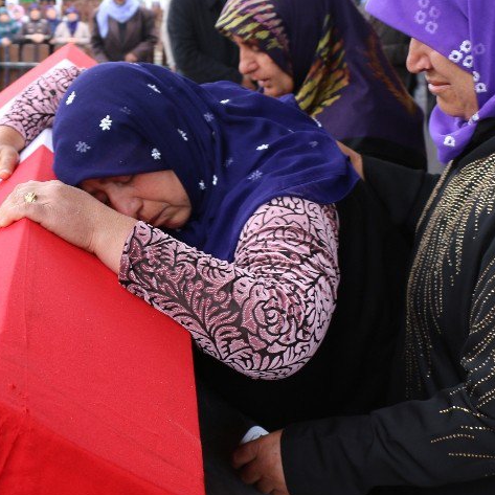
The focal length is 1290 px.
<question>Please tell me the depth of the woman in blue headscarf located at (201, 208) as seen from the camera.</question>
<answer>1.85 m</answer>
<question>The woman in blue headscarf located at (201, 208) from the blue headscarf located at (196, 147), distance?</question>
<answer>0.09 m</answer>
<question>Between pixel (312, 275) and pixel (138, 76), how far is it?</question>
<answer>0.42 m</answer>
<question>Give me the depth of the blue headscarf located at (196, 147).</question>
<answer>1.84 m</answer>
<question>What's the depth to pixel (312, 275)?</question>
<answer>1.62 m</answer>
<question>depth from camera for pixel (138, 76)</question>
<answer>1.84 m</answer>
